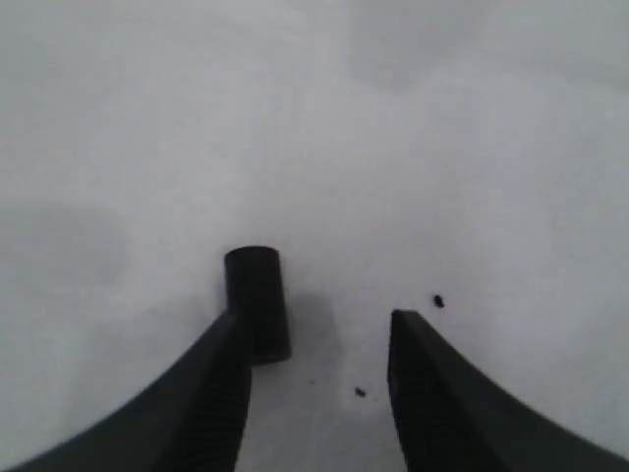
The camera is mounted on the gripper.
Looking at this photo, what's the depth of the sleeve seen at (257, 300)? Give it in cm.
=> That's 13.9 centimeters.
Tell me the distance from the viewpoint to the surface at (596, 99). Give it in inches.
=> About 7.7 inches from the camera.
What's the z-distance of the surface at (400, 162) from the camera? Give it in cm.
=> Maybe 17.5 centimeters.
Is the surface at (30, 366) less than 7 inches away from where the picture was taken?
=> Yes.
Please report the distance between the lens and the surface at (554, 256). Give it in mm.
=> Approximately 167 millimeters.
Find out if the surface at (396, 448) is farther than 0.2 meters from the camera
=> No.
